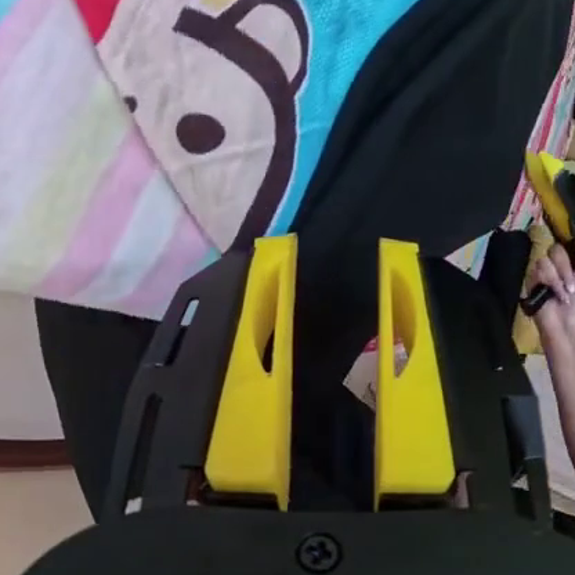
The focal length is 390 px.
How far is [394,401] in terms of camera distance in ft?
0.247

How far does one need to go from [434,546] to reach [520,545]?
0.044 ft

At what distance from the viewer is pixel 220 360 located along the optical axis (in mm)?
86

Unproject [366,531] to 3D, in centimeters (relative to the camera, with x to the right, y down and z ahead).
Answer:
(1.1, 3.6, 5.1)

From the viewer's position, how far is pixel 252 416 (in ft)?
0.248

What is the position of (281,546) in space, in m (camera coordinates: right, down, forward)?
(-0.002, 0.038, 0.051)

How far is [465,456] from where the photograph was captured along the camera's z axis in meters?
0.065

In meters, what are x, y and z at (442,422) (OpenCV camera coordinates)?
(0.030, 0.027, 0.070)

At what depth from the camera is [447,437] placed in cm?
6.8

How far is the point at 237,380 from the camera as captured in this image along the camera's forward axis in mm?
82

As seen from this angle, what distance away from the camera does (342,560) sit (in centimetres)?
4.8

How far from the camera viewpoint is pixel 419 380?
78 millimetres

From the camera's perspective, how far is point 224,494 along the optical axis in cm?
6.6
